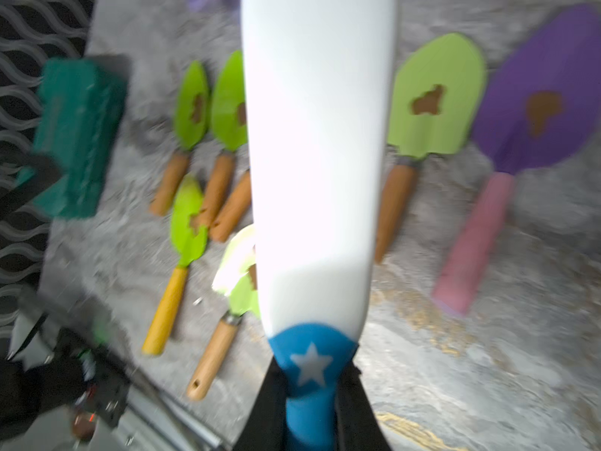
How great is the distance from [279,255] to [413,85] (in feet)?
0.742

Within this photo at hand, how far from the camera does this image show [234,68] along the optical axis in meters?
0.308

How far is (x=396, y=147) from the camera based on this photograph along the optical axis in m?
0.227

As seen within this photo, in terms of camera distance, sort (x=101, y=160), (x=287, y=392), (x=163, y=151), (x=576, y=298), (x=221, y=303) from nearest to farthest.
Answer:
(x=287, y=392)
(x=576, y=298)
(x=221, y=303)
(x=163, y=151)
(x=101, y=160)

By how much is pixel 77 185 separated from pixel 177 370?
0.316 m

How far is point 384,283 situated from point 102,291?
447mm

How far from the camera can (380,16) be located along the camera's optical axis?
0.159 feet

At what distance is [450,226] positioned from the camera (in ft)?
0.666

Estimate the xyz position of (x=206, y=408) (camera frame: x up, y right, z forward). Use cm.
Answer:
(-20.3, -11.2, 30.9)

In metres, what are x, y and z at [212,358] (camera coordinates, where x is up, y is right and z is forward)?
(-0.133, -0.094, 0.276)

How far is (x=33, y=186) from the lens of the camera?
0.590 ft

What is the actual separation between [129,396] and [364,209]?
46.4cm

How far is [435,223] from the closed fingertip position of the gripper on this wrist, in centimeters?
16.5

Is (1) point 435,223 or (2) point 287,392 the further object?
(1) point 435,223

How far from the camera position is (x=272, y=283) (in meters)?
0.068

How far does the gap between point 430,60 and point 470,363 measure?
237 mm

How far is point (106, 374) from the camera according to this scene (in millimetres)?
384

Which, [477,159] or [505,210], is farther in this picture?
[477,159]

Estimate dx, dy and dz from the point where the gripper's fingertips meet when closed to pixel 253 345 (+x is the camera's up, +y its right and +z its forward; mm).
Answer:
(-75, -56, 188)

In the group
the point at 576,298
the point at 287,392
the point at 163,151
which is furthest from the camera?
the point at 163,151

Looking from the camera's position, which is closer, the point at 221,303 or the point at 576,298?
the point at 576,298

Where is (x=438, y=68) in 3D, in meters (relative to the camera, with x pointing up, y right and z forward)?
(0.127, 0.120, 0.211)

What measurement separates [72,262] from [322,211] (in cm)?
59.2

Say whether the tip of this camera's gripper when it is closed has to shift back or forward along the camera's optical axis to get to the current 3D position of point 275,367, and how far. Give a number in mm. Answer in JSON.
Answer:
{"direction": "back", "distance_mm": 25}

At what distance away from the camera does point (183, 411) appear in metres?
0.324

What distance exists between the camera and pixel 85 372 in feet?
1.298

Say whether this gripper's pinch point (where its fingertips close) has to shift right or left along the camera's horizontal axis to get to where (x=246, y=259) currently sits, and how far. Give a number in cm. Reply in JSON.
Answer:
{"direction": "left", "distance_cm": 6.5}
